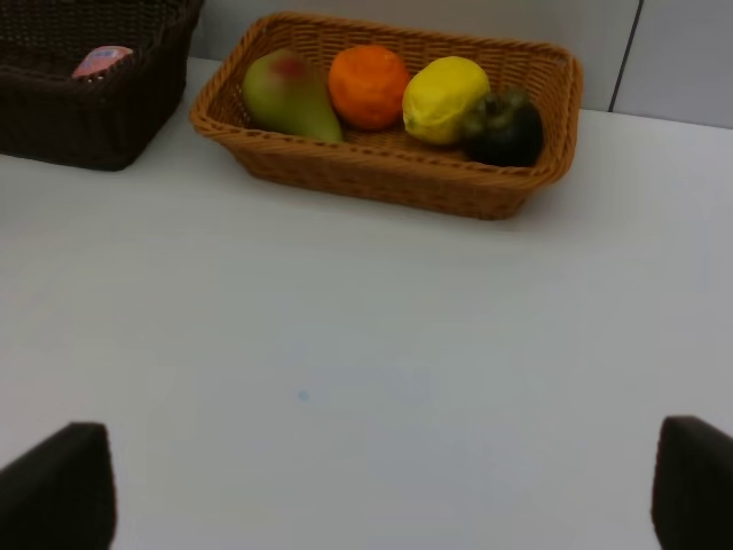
(1) tool tip to the light basket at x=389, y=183, distance please
Solution: Distance is 0.426 metres.
